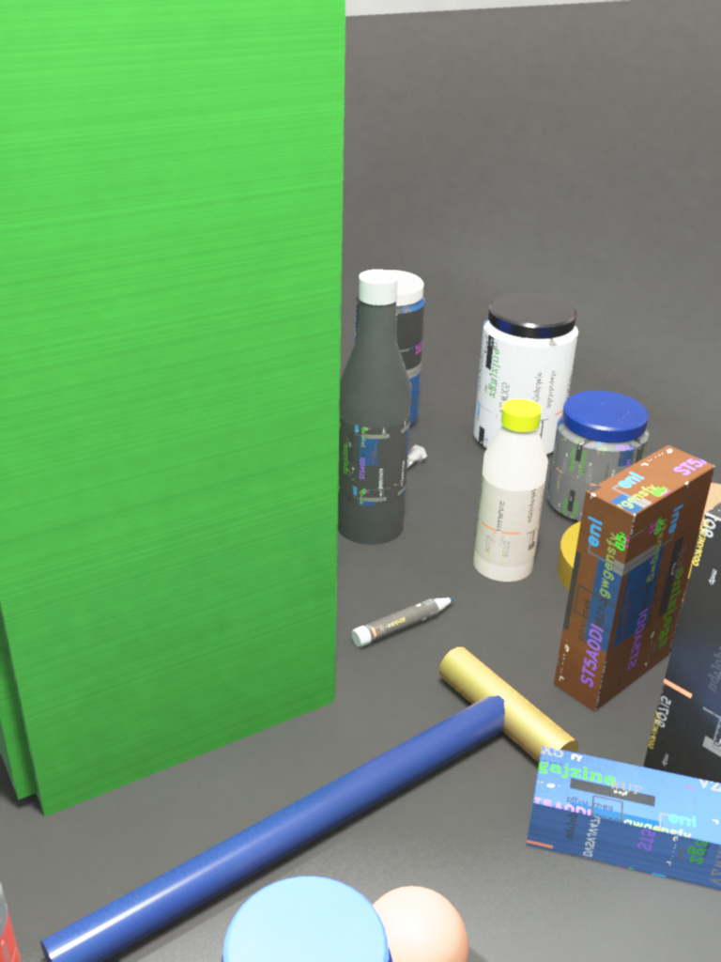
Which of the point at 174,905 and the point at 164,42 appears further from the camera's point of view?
the point at 174,905

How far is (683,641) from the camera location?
608 millimetres

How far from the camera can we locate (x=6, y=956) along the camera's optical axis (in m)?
0.457

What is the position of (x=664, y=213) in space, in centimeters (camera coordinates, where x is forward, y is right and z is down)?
(171.6, 51.4, -45.2)

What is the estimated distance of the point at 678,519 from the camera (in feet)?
2.205

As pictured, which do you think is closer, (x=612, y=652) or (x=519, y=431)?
(x=612, y=652)

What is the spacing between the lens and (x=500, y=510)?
0.804 meters

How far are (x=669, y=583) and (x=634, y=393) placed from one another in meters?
0.472

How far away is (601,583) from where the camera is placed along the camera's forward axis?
2.179ft

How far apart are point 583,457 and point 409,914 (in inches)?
18.38

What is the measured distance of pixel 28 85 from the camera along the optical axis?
1.393 feet

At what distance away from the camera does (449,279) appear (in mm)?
1427

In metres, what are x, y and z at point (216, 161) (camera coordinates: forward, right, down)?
(0.482, -0.068, -0.152)

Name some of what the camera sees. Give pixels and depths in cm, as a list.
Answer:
- jar [525, 361]: 94.6 cm
- bottle [511, 494]: 79.3 cm

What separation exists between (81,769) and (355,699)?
19.4cm

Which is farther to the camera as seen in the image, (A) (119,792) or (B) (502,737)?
(B) (502,737)

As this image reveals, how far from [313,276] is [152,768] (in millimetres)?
332

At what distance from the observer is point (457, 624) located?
79.0 cm
